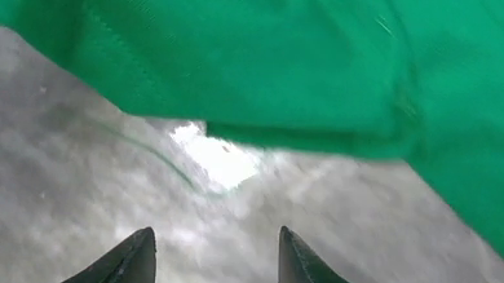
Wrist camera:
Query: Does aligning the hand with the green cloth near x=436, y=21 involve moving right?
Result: yes
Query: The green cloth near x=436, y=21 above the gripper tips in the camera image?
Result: Yes.
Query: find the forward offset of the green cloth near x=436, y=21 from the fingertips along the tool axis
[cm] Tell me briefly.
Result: 6 cm in the pointing direction.
